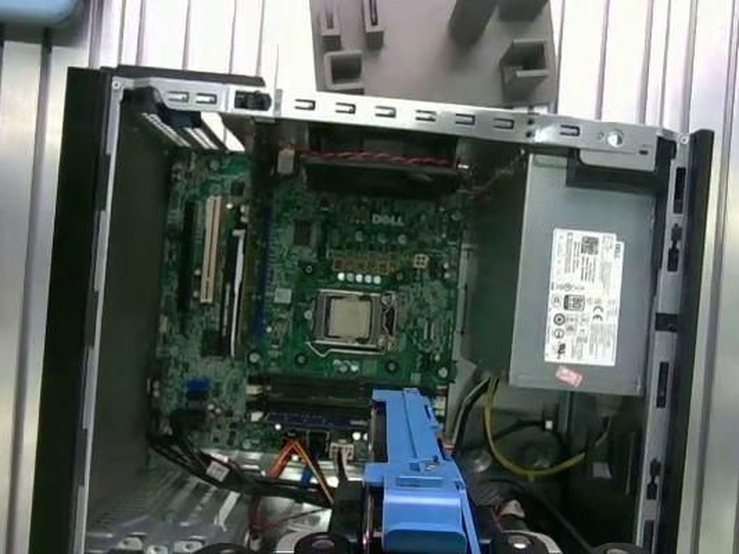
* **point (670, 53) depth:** 19.2 in
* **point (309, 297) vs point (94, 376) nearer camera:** point (94, 376)
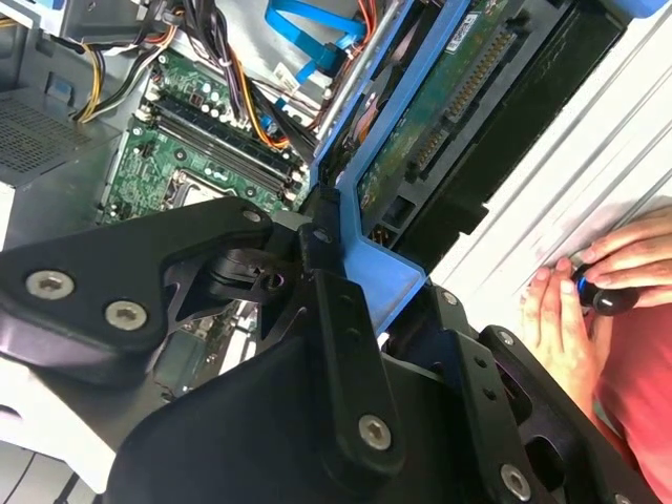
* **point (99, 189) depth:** 16.5 in
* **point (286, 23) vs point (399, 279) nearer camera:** point (399, 279)
